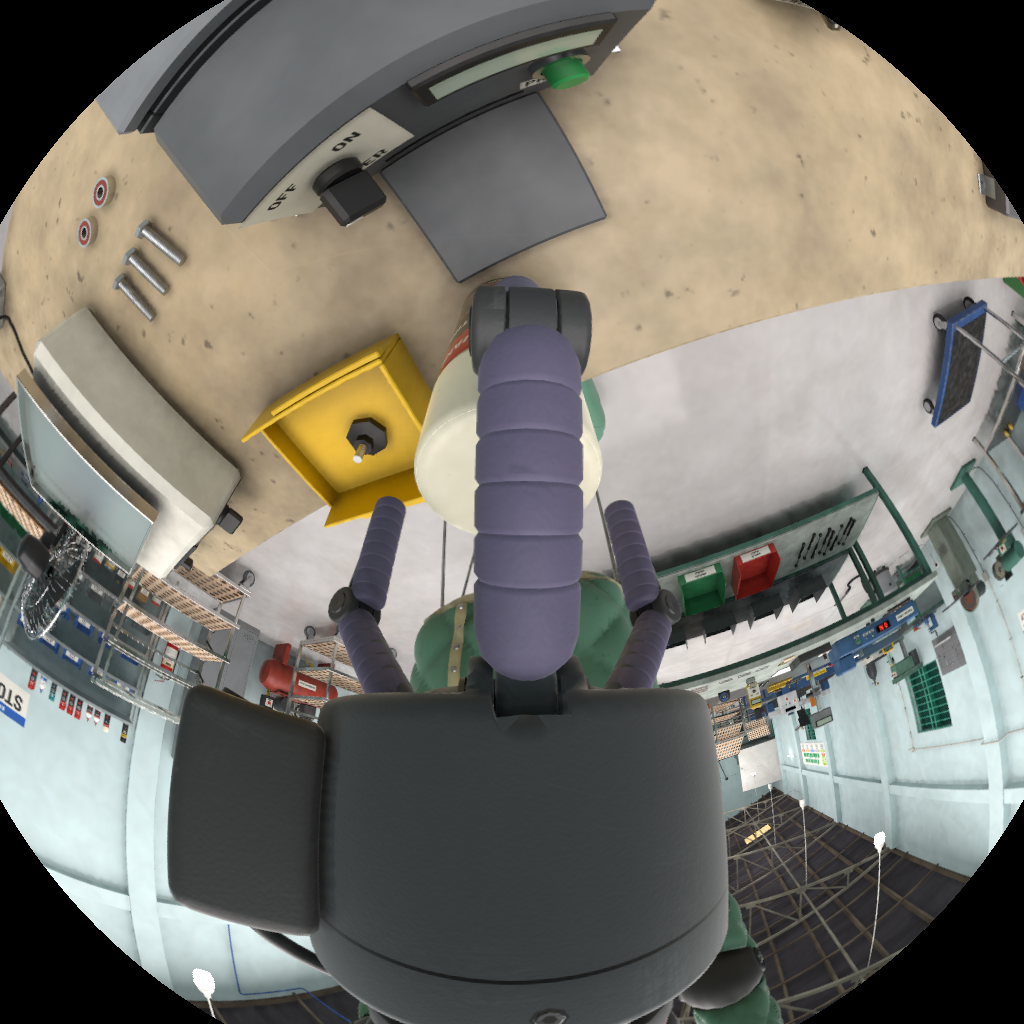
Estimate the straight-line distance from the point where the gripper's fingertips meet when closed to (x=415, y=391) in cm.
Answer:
15.3

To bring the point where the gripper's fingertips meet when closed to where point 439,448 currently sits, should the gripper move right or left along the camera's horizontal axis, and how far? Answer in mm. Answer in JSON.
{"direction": "left", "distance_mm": 20}

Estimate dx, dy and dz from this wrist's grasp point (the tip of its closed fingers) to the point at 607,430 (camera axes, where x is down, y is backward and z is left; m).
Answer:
(-0.299, -1.205, -0.377)

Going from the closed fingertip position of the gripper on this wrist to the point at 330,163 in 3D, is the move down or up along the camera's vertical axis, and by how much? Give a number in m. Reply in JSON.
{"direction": "up", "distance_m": 0.131}

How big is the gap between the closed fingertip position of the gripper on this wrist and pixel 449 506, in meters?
0.029

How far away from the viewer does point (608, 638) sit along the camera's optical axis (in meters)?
0.387

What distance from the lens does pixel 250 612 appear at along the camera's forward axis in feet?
9.185

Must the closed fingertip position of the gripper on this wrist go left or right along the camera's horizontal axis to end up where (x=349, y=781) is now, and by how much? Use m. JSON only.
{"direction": "left", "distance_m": 0.020}

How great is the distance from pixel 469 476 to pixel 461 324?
9.8 cm

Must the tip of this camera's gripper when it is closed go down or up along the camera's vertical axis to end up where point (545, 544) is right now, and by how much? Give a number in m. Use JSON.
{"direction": "down", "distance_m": 0.025}

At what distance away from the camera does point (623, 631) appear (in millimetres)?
399

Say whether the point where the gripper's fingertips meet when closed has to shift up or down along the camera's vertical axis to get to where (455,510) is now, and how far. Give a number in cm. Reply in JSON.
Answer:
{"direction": "down", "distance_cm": 2.1}

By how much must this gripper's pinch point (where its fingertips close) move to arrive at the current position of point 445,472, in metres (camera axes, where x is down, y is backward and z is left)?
(0.009, 0.018, 0.020)

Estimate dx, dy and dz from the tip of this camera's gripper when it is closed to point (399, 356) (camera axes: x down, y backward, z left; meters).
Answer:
(-0.091, -0.101, 0.080)

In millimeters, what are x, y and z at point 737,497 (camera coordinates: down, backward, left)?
(-78, -1637, -1212)

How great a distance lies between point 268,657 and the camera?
3.505 m

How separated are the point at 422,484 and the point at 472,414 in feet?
0.107

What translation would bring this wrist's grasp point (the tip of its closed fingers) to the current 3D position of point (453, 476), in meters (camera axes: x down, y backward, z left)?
(0.010, 0.017, 0.018)

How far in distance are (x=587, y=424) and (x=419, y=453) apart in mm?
53

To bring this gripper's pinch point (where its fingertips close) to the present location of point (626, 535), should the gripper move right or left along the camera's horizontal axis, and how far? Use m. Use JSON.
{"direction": "right", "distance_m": 0.047}
